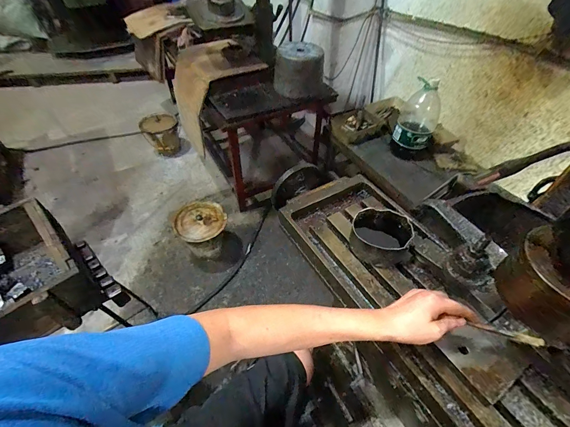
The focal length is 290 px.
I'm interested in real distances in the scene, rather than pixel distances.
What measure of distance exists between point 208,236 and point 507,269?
119.0 cm

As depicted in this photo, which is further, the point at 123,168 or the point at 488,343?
the point at 123,168

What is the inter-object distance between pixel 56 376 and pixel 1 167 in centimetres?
237.3

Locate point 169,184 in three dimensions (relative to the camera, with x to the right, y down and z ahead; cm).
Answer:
(-77.4, -19.2, 197.3)

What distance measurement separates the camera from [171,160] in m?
2.156

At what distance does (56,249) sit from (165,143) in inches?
65.00

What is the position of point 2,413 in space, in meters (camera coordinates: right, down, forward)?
(-0.166, 0.117, 0.173)

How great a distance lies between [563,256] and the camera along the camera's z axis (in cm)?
33.2

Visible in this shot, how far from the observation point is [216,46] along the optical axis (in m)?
1.686

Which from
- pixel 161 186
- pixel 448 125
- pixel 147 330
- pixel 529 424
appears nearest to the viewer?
pixel 147 330

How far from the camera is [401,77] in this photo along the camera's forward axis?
1845mm

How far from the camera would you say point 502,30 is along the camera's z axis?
4.238 feet

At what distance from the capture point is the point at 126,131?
7.585 ft

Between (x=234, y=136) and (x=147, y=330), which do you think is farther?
(x=234, y=136)

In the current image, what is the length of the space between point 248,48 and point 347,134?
776 millimetres

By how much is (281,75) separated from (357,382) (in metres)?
1.317

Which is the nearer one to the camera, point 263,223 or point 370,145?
point 370,145

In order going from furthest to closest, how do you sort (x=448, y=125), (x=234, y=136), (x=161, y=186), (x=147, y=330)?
(x=234, y=136)
(x=161, y=186)
(x=448, y=125)
(x=147, y=330)

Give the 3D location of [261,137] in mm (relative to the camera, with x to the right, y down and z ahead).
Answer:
(-179, -584, 2257)

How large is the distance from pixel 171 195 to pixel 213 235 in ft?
2.239

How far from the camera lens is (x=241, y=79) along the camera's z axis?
1.489 meters

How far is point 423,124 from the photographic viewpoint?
1425mm

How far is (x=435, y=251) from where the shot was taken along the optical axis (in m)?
0.539
